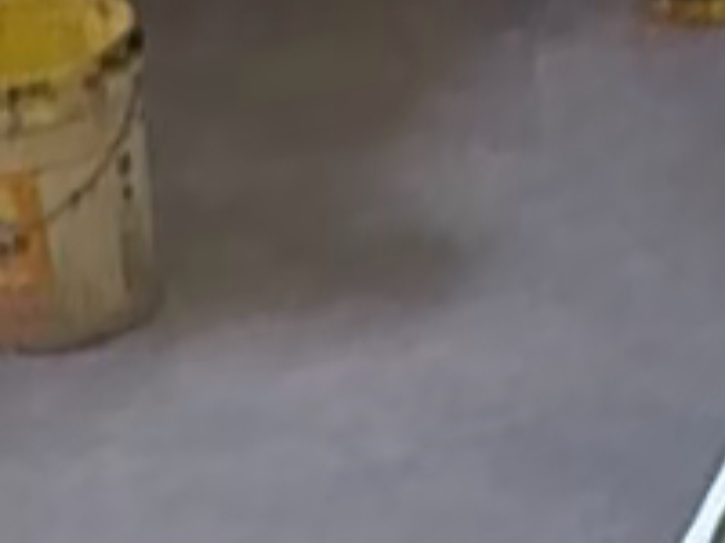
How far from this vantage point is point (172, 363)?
99.57 inches

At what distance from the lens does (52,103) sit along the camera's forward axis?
2.417 m

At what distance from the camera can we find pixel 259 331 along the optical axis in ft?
8.726

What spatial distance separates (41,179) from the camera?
8.356ft

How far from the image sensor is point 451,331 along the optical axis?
2.569 m

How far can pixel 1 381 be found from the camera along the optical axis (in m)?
2.558

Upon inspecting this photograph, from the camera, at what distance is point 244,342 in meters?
2.595
